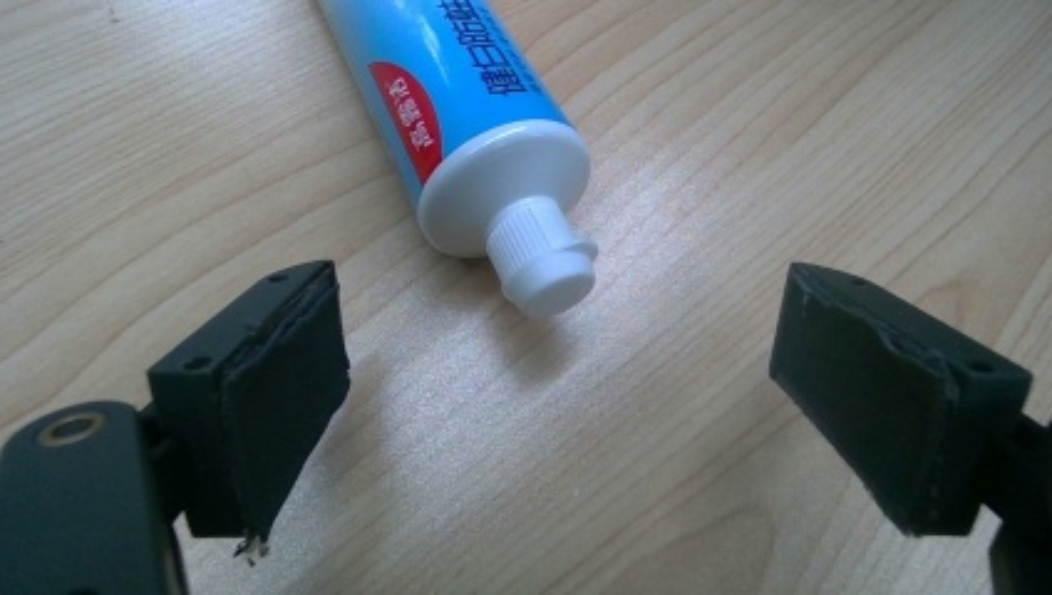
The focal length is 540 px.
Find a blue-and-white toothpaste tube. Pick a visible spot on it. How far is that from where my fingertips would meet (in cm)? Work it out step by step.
Where the fingertips would meet: pixel (574, 307), depth: about 11.2 cm
Blue-and-white toothpaste tube: pixel (487, 149), depth: about 9.8 cm
Ahead = object depth - fingertip depth = 9.8 - 11.2 = -1.4 cm
Right of the fingertips: about -1.7 cm
Down from the fingertips: about -2.9 cm
Total distance = sqrt(ahead^2 + right^2 + down^2) = sqrt((-1.4)^2 + (-1.7)^2 + (-2.9)^2) = 3.6 cm
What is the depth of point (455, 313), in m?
0.12
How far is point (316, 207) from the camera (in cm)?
13.2
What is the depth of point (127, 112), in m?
0.14
